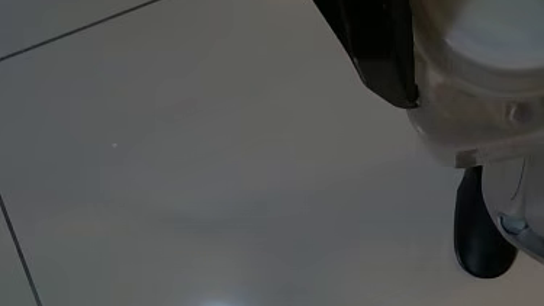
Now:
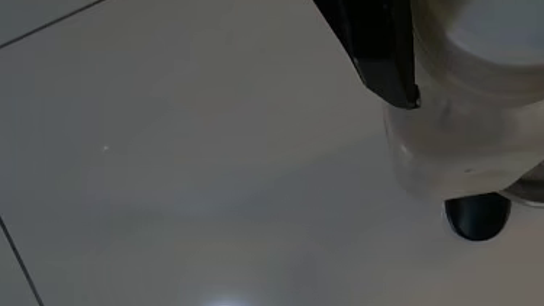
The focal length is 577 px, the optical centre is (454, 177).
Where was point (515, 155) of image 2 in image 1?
moved
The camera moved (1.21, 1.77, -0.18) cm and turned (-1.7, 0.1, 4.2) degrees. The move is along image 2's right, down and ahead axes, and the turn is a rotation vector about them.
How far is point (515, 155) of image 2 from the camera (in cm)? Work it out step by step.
In image 1: it moved, so can't triangulate
Depth by eye ~ 15.0 cm
